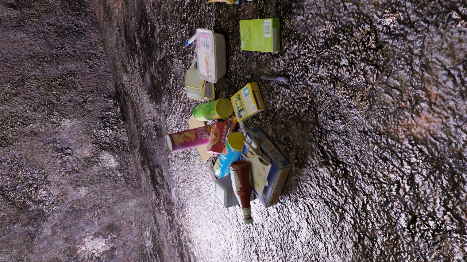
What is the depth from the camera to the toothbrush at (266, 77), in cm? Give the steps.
Edges: (245, 75), (288, 79)
Real size across the view: about 12.2 cm
Apparent size = sqrt((288 - 245)^2 + (79 - 75)^2) = 43 px
Focal length: about 330 px
Distance from the camera = focal length * real size / apparent size = 330 * 12.2 / 43 = 93.6 cm
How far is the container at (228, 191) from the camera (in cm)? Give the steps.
Edges: (215, 193), (254, 193)
Real size across the view: about 13.3 cm
Apparent size = 254 - 215 = 39 px
Distance from the camera = focal length * real size / apparent size = 330 * 13.3 / 39 = 112.5 cm
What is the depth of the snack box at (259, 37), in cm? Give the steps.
Edges: (240, 35), (279, 35)
Real size across the view: about 10.7 cm
Apparent size = 279 - 240 = 39 px
Distance from the camera = focal length * real size / apparent size = 330 * 10.7 / 39 = 90.5 cm
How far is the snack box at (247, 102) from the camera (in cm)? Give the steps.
Edges: (243, 87), (252, 116)
Real size across the view: about 9.4 cm
Apparent size = sqrt((252 - 243)^2 + (116 - 87)^2) = 30 px
Distance from the camera = focal length * real size / apparent size = 330 * 9.4 / 30 = 103.4 cm
